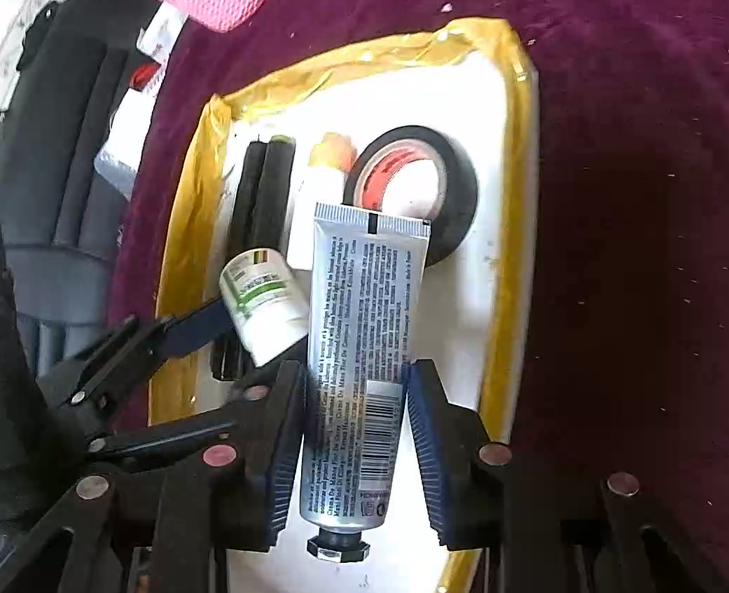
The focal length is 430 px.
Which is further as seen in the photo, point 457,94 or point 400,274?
point 457,94

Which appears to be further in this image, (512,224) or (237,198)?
(237,198)

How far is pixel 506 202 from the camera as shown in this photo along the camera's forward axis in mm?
123

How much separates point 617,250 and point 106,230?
1112mm

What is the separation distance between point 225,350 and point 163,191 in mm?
179

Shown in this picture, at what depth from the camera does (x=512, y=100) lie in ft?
0.417

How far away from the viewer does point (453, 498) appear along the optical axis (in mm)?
74

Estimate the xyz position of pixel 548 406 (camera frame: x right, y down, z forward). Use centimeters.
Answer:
(7.0, 4.3, 15.2)

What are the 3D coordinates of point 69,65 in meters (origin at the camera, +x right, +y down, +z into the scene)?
(-0.832, -0.632, 0.874)

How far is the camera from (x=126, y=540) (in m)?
0.063

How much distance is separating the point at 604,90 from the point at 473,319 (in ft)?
0.374

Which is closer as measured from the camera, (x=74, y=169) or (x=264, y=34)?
(x=264, y=34)

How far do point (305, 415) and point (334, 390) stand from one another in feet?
0.035

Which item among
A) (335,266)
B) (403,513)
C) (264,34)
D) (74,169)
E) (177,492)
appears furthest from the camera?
(74,169)

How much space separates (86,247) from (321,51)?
95.8cm

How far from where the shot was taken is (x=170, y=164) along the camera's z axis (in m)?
0.334

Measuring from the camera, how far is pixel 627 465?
13.1 cm

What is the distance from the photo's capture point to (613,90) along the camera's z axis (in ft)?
0.479

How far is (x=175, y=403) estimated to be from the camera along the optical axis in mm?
235

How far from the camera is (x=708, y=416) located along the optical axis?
0.379ft

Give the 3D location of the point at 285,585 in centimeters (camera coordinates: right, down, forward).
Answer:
(-4.3, 16.5, 20.2)

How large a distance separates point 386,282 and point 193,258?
6.40 inches

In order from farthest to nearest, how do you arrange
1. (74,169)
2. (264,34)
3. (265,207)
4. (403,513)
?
(74,169) → (264,34) → (265,207) → (403,513)
